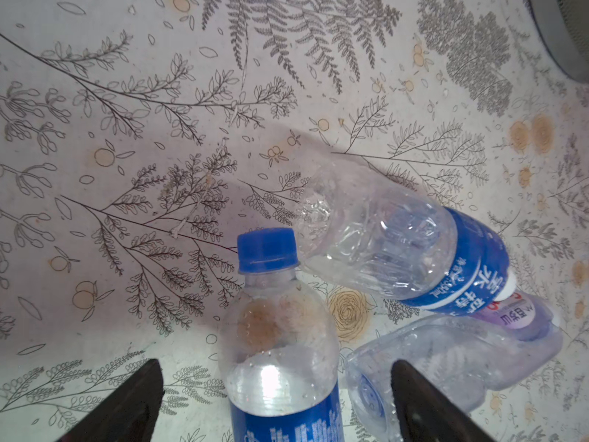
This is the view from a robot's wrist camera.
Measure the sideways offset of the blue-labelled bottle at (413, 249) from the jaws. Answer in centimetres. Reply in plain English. The side-to-side move that centers the gripper on the blue-labelled bottle at (413, 249) is 7.1 centimeters to the right.
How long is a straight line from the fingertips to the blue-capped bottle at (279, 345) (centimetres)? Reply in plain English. The blue-capped bottle at (279, 345) is located 1.0 centimeters from the end effector's fingertips.
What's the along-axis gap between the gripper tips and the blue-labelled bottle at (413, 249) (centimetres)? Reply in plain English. The approach-axis offset between the TCP and the blue-labelled bottle at (413, 249) is 5.2 centimeters.
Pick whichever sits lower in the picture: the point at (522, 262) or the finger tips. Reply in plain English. In the picture, the finger tips appear lower than the point at (522, 262).
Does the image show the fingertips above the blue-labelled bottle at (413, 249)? No.
